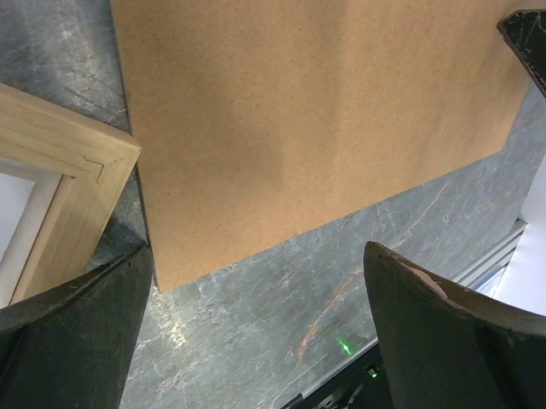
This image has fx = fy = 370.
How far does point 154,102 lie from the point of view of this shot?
0.12 meters
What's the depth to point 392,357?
0.12 meters
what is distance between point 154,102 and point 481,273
0.48 meters
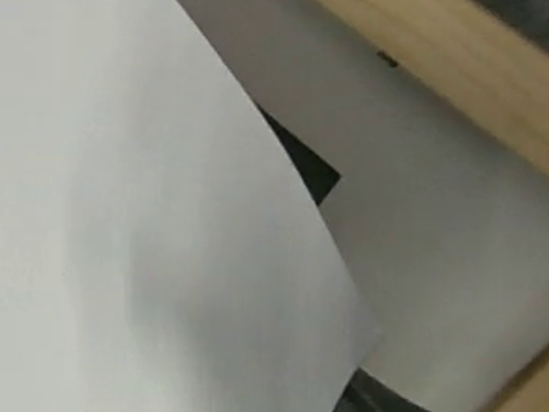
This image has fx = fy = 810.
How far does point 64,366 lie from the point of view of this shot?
0.21 meters
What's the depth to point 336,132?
0.18 meters
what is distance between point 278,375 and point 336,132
0.05 meters
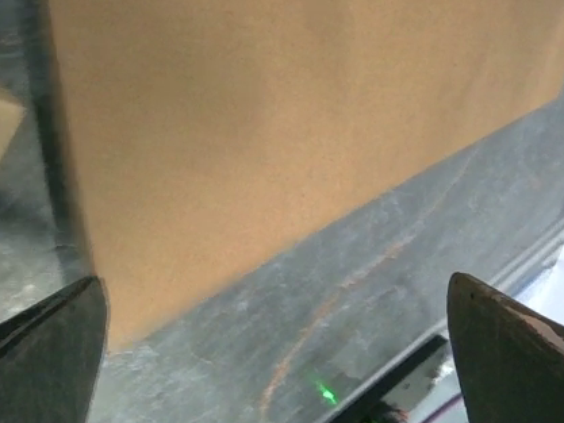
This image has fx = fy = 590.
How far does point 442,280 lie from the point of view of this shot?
0.38 meters
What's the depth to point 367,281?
0.30 meters
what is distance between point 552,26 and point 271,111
0.19 meters
